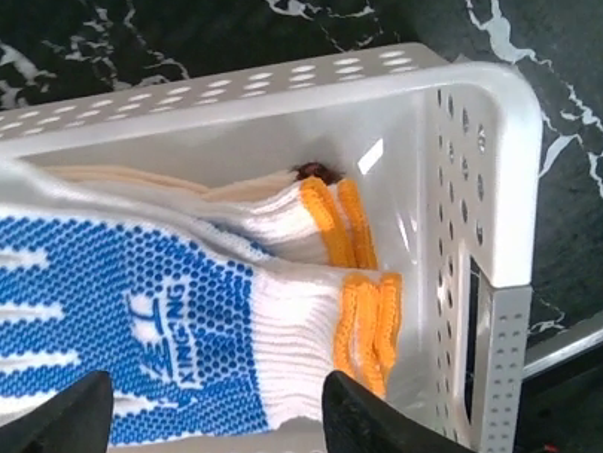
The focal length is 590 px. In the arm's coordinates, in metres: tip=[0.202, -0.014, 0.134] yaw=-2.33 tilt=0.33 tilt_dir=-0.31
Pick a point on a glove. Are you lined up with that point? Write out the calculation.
Glove: at (218, 344)
Going straight down, the gripper lands at: (252, 242)
Error right in the picture ≈ -0.012 m
Error up in the picture ≈ -0.045 m
Picture right, in the arm's axes = (cos(yaw), sin(yaw)) = (cos(-2.33), sin(-2.33)) = (-0.688, -0.725)
Picture up, in the arm's axes = (-sin(yaw), cos(yaw)) = (0.725, -0.688)
Move = error right × picture right + error up × picture up = -0.012 × (-0.688, -0.725) + (-0.045) × (0.725, -0.688) = (-0.024, 0.040) m
New position = tip + move = (0.202, -0.014) + (-0.024, 0.040) = (0.178, 0.026) m
Length of the move = √((-0.024)² + 0.040²) = 0.047 m
Lined up (within 0.02 m)? 0.047 ≥ 0.02, so no
